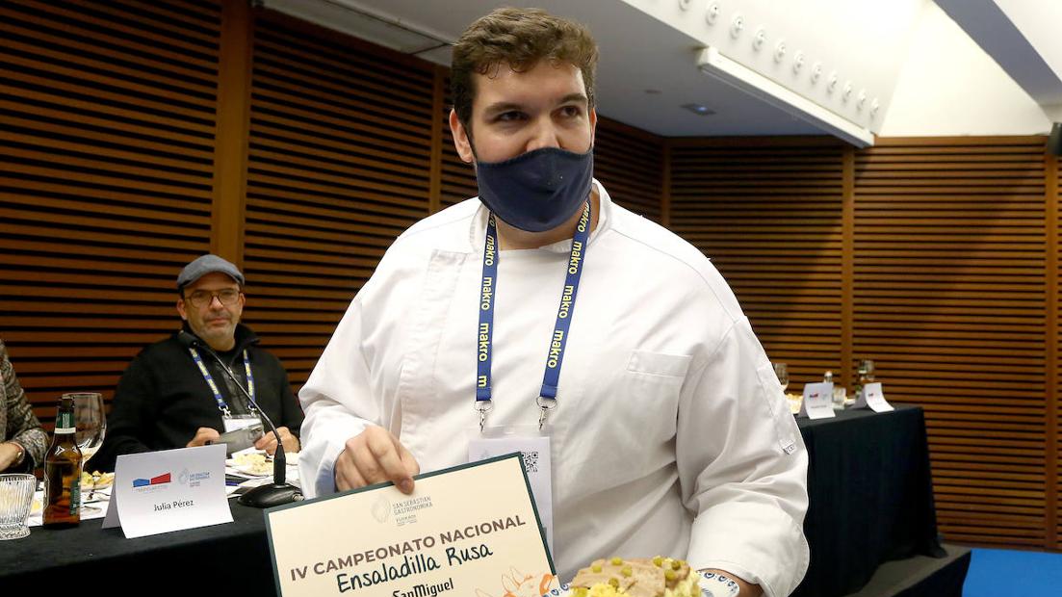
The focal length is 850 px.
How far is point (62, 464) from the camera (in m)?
1.849
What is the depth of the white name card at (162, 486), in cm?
190.7
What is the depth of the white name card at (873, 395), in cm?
485.9
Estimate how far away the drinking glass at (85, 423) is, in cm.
197.3
